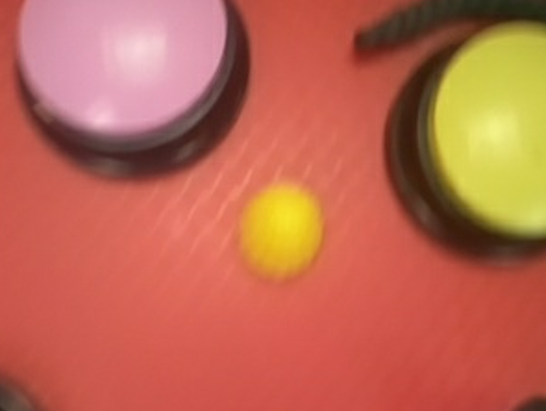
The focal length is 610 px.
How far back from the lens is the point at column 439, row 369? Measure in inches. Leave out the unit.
9.0
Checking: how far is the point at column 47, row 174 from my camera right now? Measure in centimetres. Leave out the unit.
23.4
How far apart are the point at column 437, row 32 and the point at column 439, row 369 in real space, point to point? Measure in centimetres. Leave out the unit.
13.2
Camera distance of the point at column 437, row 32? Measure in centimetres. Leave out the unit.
24.7
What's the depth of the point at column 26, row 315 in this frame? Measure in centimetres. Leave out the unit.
22.5
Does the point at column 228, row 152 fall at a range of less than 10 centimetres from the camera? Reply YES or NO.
NO
